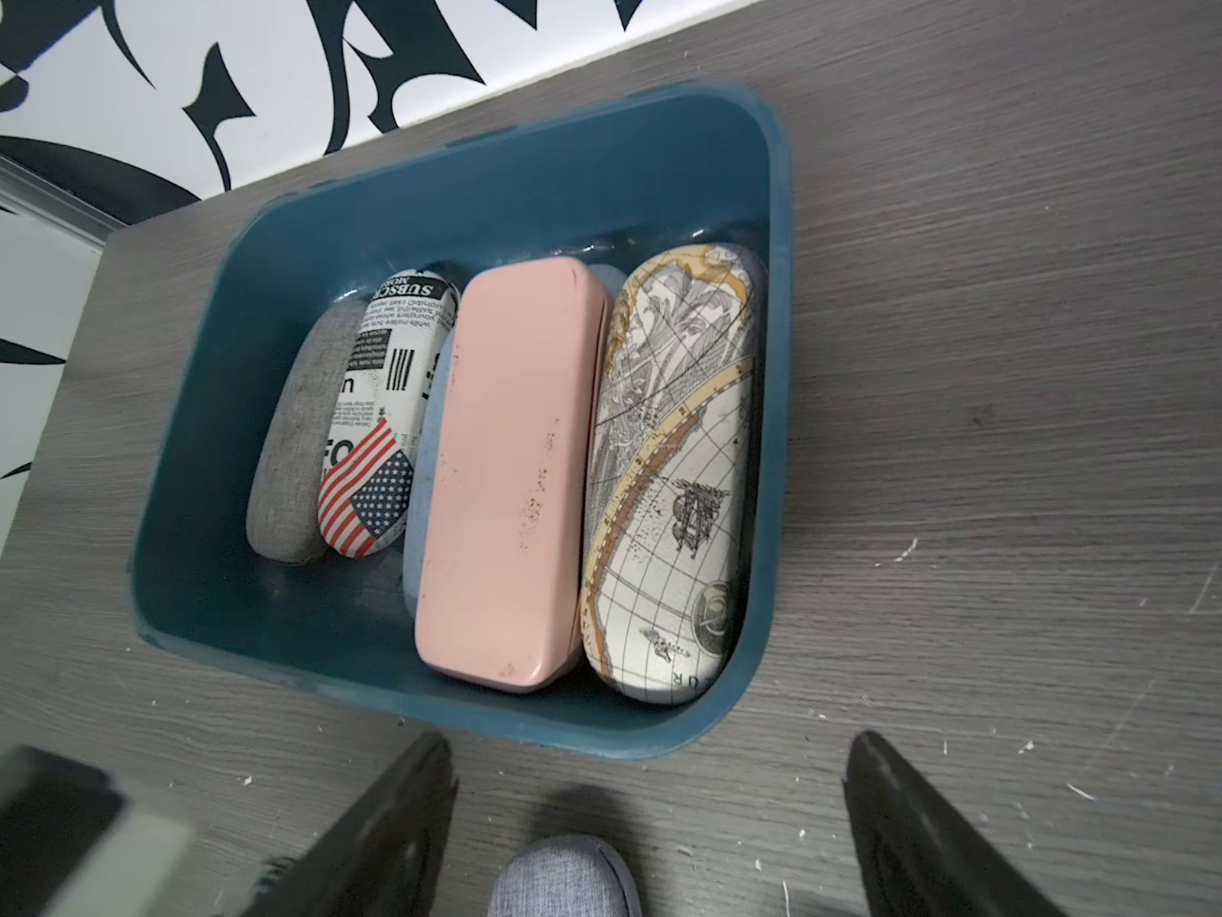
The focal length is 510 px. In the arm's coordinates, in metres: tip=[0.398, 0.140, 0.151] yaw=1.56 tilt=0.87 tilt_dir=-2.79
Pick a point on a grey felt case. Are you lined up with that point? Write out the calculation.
Grey felt case: at (292, 443)
Spot straight below the gripper: (787, 698)
Offset right in the image ≈ -0.269 m
Offset up in the image ≈ 0.124 m
Image right, in the arm's axes = (cos(yaw), sin(yaw)) = (cos(1.56), sin(1.56)) = (0.011, 1.000)
Image up, in the arm's axes = (-sin(yaw), cos(yaw)) = (-1.000, 0.011)
Move = offset right × image right + offset up × image up = -0.269 × (0.011, 1.000) + 0.124 × (-1.000, 0.011) = (-0.127, -0.268) m
Goal = tip + move = (0.398, 0.140) + (-0.127, -0.268) = (0.271, -0.128) m
Distance to move = √((-0.127)² + (-0.268)²) = 0.297 m
Lined up (within 0.02 m)? 0.297 ≥ 0.02, so no
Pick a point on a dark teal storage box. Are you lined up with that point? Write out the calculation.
Dark teal storage box: at (506, 183)
Spot straight below the gripper: (787, 698)
Offset right in the image ≈ -0.117 m
Offset up in the image ≈ 0.235 m
Image right, in the arm's axes = (cos(yaw), sin(yaw)) = (cos(1.56), sin(1.56)) = (0.011, 1.000)
Image up, in the arm's axes = (-sin(yaw), cos(yaw)) = (-1.000, 0.011)
Move = offset right × image right + offset up × image up = -0.117 × (0.011, 1.000) + 0.235 × (-1.000, 0.011) = (-0.236, -0.114) m
Goal = tip + move = (0.398, 0.140) + (-0.236, -0.114) = (0.162, 0.026) m
Distance to move = √((-0.236)² + (-0.114)²) = 0.262 m
Lined up (within 0.02 m)? 0.262 ≥ 0.02, so no
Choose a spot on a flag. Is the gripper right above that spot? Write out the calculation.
Flag: at (369, 491)
Spot straight below the gripper: (787, 698)
Offset right in the image ≈ -0.204 m
Offset up in the image ≈ 0.091 m
Image right, in the arm's axes = (cos(yaw), sin(yaw)) = (cos(1.56), sin(1.56)) = (0.011, 1.000)
Image up, in the arm's axes = (-sin(yaw), cos(yaw)) = (-1.000, 0.011)
Move = offset right × image right + offset up × image up = -0.204 × (0.011, 1.000) + 0.091 × (-1.000, 0.011) = (-0.093, -0.203) m
Goal = tip + move = (0.398, 0.140) + (-0.093, -0.203) = (0.305, -0.063) m
Distance to move = √((-0.093)² + (-0.203)²) = 0.223 m
Lined up (within 0.02 m)? 0.223 ≥ 0.02, so no
